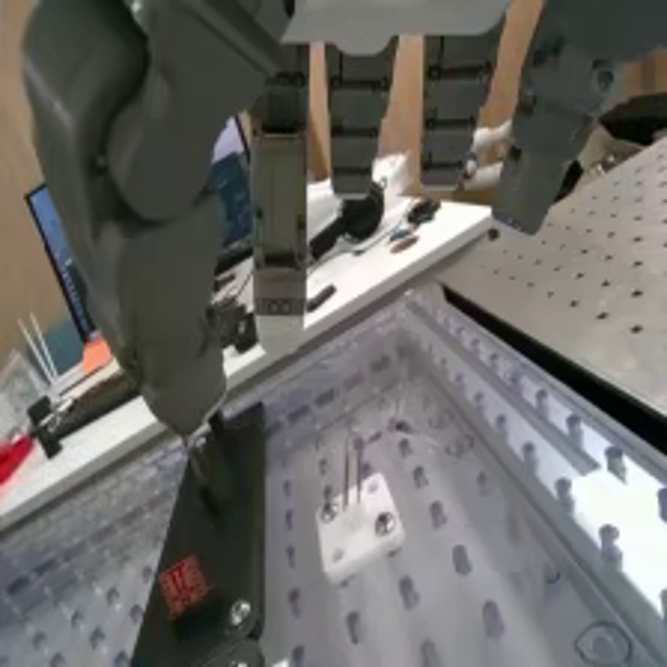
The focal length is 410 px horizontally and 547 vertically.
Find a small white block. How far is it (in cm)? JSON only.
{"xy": [349, 540], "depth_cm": 19.6}
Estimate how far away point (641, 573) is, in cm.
13.7
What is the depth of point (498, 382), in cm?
24.8
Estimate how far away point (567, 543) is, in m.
0.156
